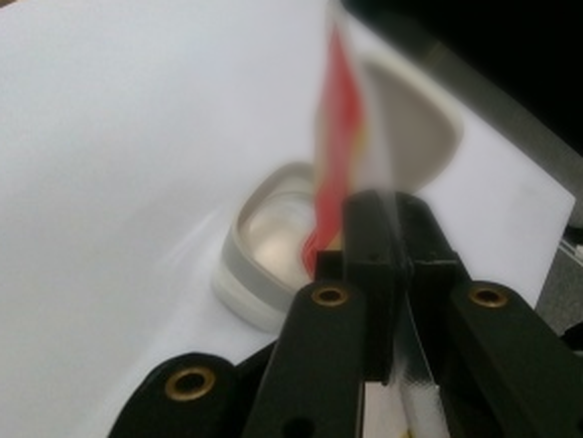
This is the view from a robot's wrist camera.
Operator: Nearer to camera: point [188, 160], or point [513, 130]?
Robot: Of point [188, 160] and point [513, 130], nearest the camera position is point [188, 160].
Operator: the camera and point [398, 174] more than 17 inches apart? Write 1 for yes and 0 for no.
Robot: 0
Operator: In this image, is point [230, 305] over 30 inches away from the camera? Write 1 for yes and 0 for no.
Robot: 0
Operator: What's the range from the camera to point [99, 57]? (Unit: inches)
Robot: Measured from the camera, point [99, 57] is 14.5 inches away.
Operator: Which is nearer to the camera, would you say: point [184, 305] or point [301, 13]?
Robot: For point [184, 305] versus point [301, 13], closer to the camera is point [184, 305].
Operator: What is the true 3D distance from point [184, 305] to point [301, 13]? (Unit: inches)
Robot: The distance separating point [184, 305] and point [301, 13] is roughly 12.3 inches.
